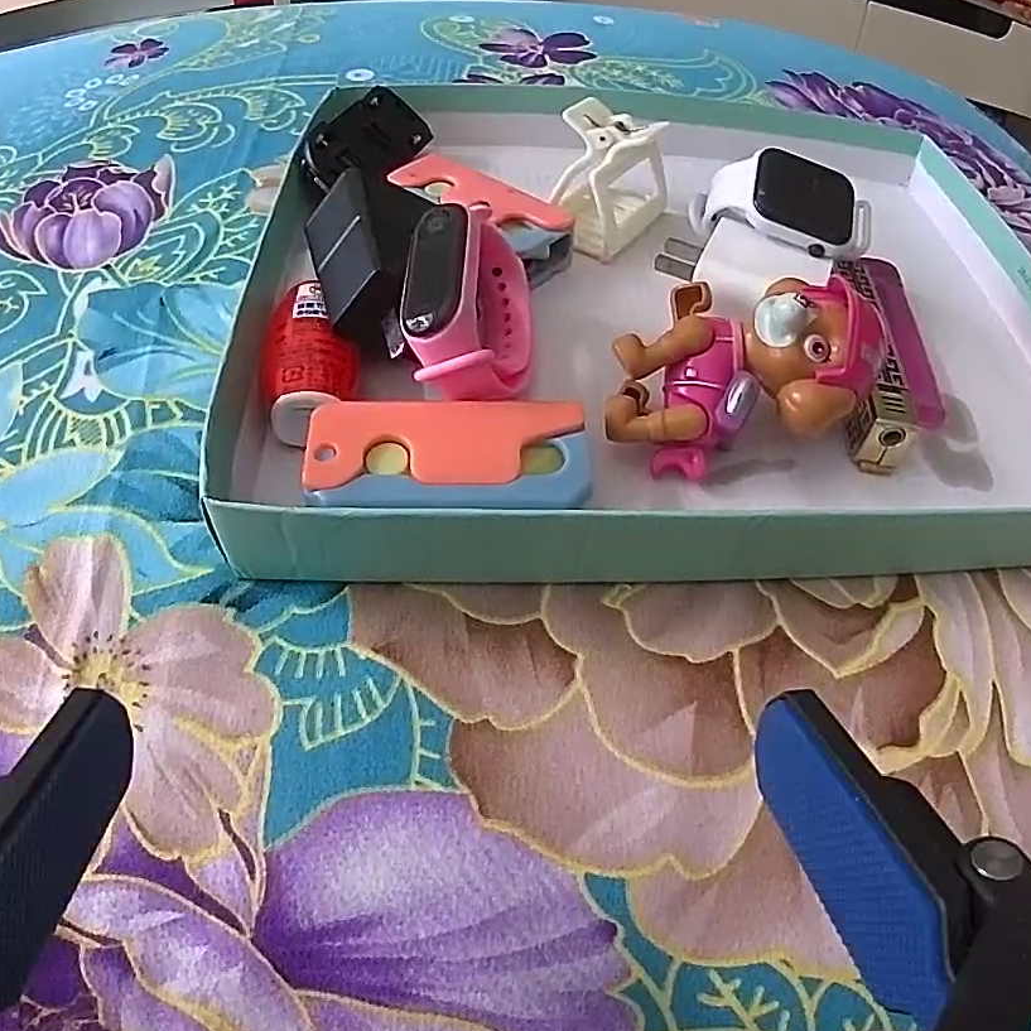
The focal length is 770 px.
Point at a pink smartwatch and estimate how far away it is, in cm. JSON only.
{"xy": [466, 308], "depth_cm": 18.5}
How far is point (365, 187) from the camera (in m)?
0.221
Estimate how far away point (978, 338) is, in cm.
24.4
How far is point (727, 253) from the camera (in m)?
0.225
